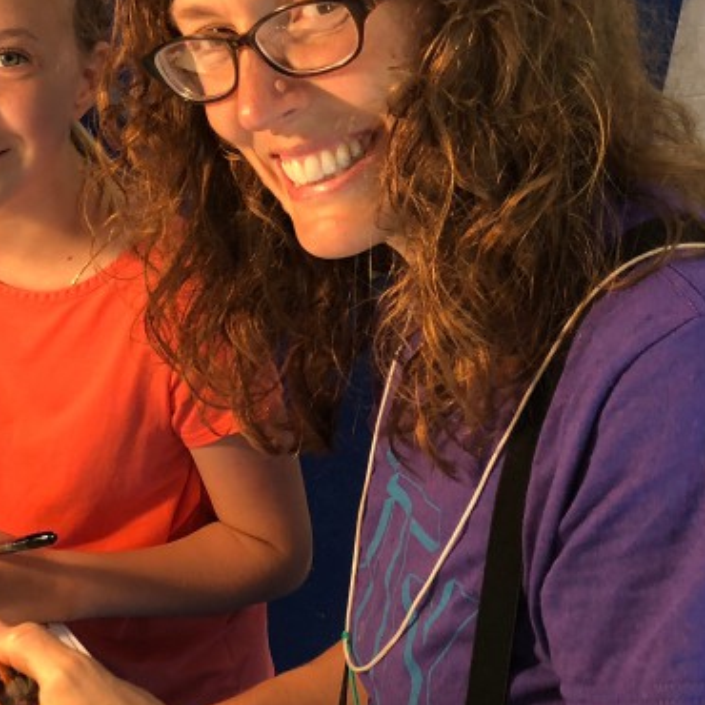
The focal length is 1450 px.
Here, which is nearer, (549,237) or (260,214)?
(549,237)

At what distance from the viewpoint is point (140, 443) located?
1.40 meters

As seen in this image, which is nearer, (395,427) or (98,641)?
(395,427)

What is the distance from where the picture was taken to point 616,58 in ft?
2.80

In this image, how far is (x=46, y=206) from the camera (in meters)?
1.41

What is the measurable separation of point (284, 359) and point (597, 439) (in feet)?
1.37

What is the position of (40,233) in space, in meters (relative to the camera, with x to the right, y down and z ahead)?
(-0.30, -0.11, 1.42)

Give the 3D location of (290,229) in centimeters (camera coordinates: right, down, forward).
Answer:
(-5, -9, 107)

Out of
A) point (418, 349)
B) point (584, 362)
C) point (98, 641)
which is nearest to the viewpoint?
point (584, 362)

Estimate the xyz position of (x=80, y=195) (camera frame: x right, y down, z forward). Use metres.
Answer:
(-0.26, -0.15, 1.43)

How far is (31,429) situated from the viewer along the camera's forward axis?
142 centimetres

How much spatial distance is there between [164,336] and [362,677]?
1.10ft

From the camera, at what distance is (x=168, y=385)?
137cm

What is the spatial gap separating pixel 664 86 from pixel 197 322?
39 cm

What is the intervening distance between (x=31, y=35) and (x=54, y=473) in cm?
41

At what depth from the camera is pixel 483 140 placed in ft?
2.66

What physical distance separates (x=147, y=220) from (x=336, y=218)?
0.27 m

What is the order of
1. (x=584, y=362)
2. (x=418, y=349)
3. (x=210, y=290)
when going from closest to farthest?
(x=584, y=362) < (x=418, y=349) < (x=210, y=290)

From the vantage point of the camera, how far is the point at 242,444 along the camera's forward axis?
4.49 feet

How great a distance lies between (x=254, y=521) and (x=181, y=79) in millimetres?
602

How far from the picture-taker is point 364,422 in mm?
1171

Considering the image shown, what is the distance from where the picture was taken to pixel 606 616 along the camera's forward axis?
2.40ft

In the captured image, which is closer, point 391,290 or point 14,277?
point 391,290
